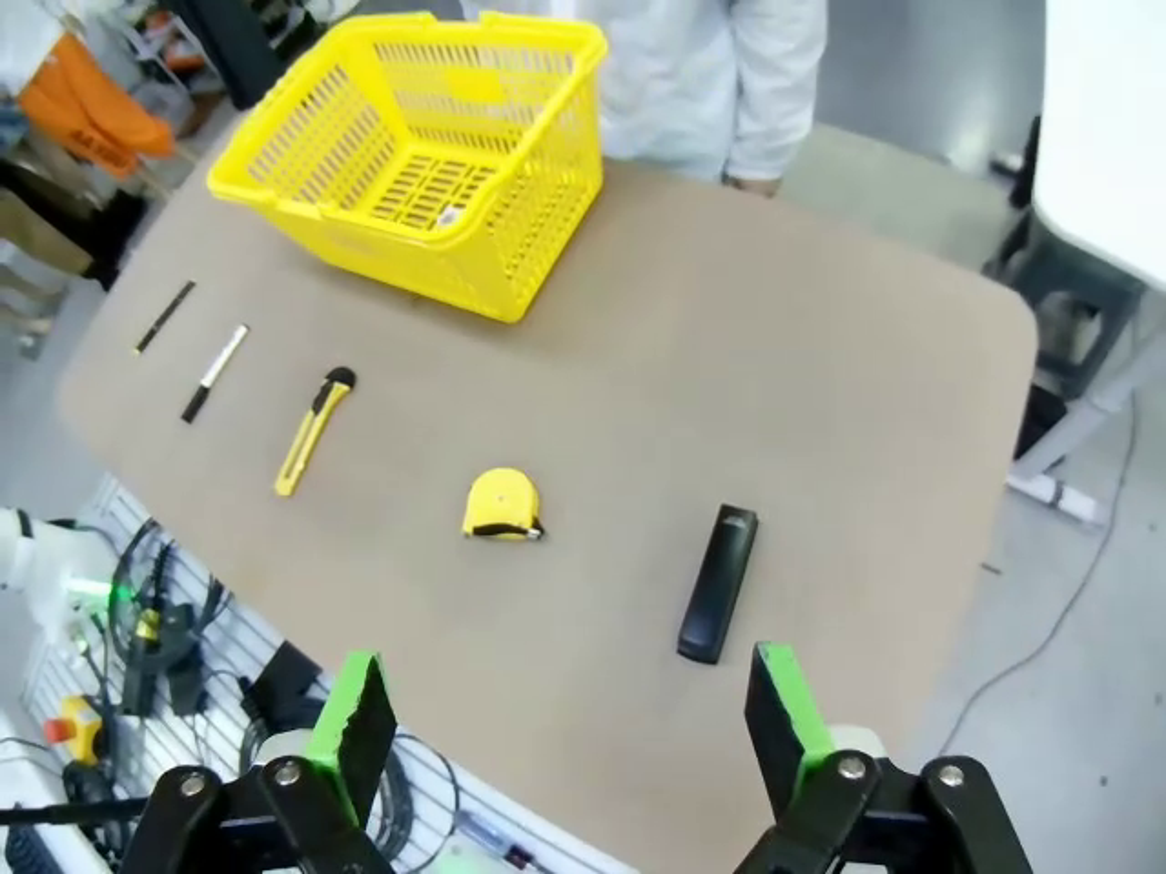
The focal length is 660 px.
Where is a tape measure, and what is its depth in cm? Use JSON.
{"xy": [501, 505], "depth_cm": 54.2}
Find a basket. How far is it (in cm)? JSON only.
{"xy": [416, 153], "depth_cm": 73.9}
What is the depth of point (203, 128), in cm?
249.7
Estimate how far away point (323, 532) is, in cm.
59.9
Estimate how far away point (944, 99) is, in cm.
170.1
